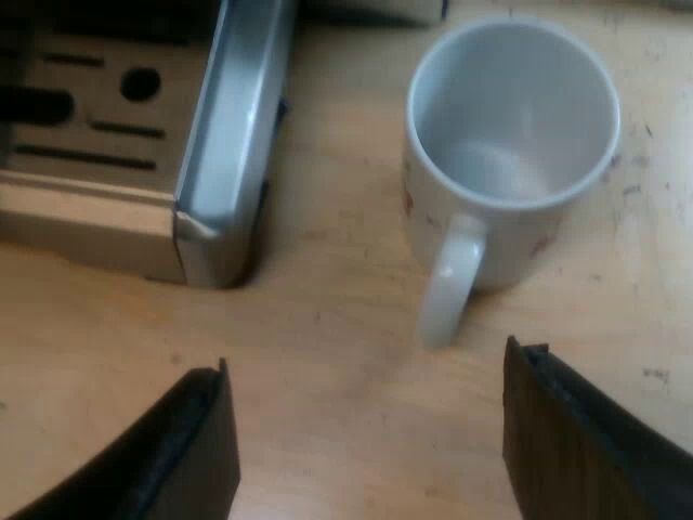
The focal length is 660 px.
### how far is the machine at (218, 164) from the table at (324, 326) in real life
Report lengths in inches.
~3.7 inches

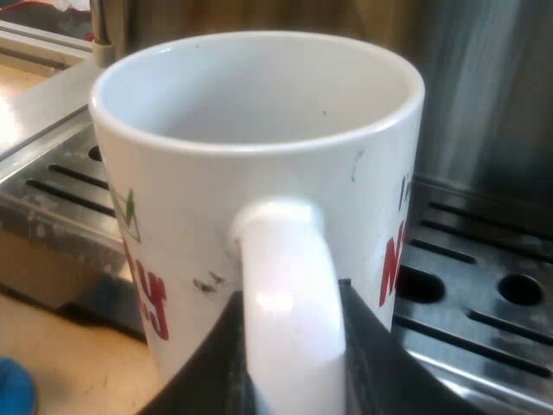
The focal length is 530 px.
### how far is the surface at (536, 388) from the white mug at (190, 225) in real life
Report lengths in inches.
~5.6 inches

